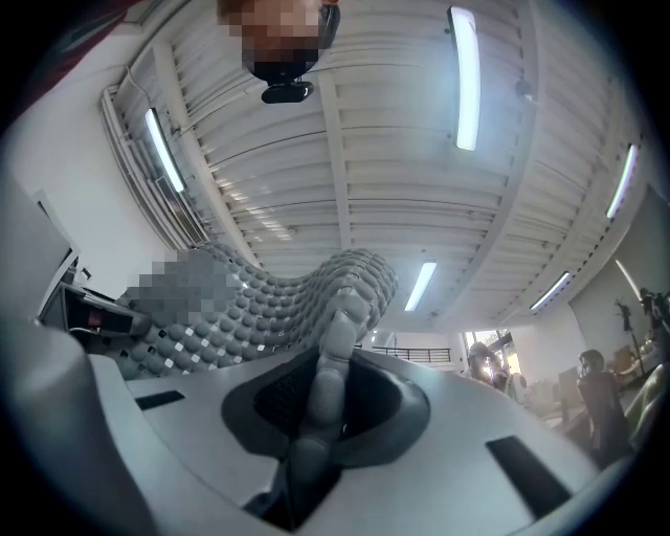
How far into the scene is pixel (472, 324), counting from the camera? Round it. Use a full sentence.
Answer:
The distance between the camera and pixel (472, 324) comes out to 288 cm.
I need to know: is pixel (253, 186) nearer the camera than pixel (460, 206) is?
Answer:
Nope.
What's the depth of pixel (261, 150) in this frame? Round it. Use a full sentence.
Answer:
Pixel (261, 150) appears at a camera distance of 135 cm.
How far would I have to move to get from pixel (460, 206) to pixel (472, 324) in a straight line? Round it. Use a full sentence.
Answer:
Pixel (460, 206) and pixel (472, 324) sit about 311 cm from each other.
Depth estimate for pixel (365, 192), please. Round it. Use a full sentence.
Answer:
Along the camera's viewing axis, pixel (365, 192) is 156 cm out.
i need the depth for pixel (412, 227)
Round it. Use a full sentence.
Answer:
Pixel (412, 227) sits 175 cm from the camera.
